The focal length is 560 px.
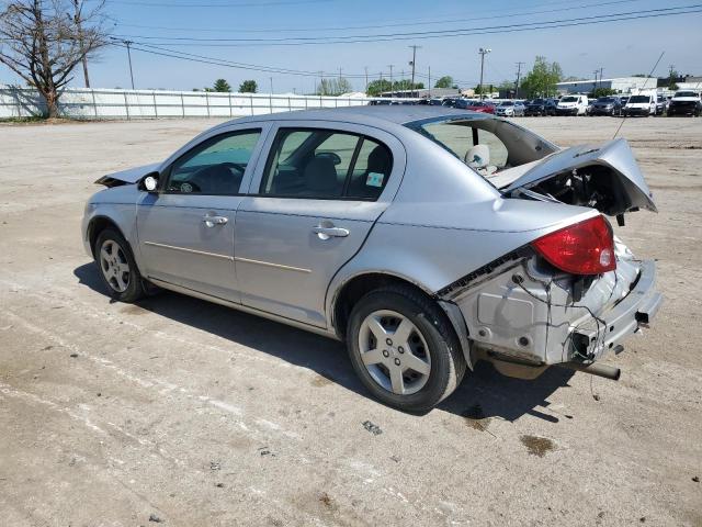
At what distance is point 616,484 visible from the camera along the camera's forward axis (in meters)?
2.65

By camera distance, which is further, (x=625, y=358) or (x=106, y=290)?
(x=106, y=290)

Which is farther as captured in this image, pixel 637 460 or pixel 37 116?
pixel 37 116

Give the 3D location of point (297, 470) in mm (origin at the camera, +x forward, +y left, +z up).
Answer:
(2822, 267, -1037)

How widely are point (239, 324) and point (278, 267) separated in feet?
4.01

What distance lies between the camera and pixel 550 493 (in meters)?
2.61

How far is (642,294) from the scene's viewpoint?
3186mm

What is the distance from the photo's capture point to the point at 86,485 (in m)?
2.73

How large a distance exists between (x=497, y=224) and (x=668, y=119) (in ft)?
142

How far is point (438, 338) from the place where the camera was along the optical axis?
2.98m

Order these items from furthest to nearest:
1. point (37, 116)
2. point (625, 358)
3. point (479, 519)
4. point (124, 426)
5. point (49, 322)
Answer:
point (37, 116) > point (49, 322) > point (625, 358) > point (124, 426) > point (479, 519)

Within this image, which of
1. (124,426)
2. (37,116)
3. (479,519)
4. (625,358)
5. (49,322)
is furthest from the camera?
(37,116)

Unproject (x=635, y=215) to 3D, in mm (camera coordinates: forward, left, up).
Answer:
(8164, -4129, 692)

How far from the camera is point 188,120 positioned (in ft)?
158

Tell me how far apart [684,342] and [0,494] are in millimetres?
4363

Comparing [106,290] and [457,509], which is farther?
[106,290]

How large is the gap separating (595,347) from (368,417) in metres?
1.30

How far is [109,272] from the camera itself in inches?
206

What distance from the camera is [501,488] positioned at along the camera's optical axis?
2656 millimetres

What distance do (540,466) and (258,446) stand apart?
57.4 inches

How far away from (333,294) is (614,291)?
158cm

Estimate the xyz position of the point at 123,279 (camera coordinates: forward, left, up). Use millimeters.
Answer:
(5145, 2081, -145)

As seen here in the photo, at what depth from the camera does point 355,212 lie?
127 inches
